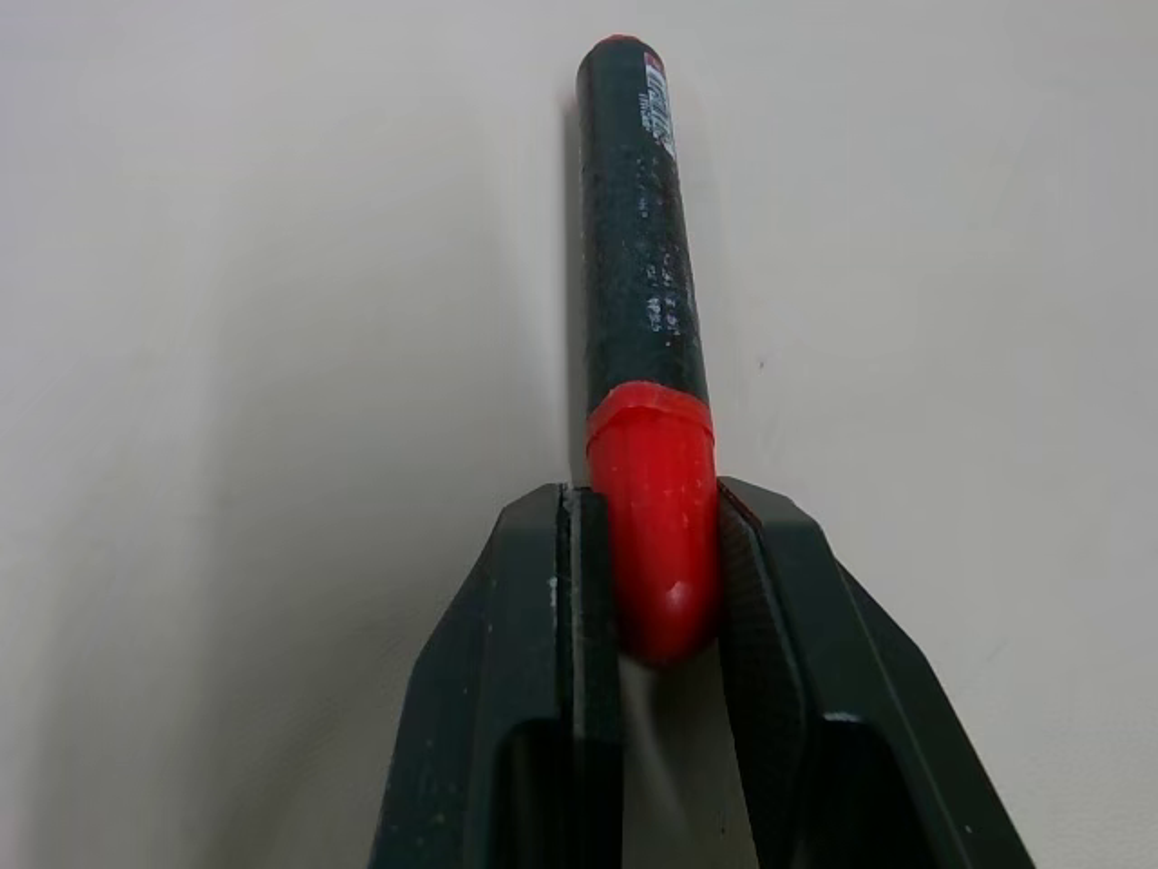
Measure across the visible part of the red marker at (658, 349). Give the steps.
True size ~ 1.6 cm
Edges: (586, 355), (700, 346)
Size in pixels = sqrt((700 - 586)**2 + (355 - 346)**2) = 114 px
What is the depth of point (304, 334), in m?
0.118
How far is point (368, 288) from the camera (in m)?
0.123
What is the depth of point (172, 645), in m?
0.091
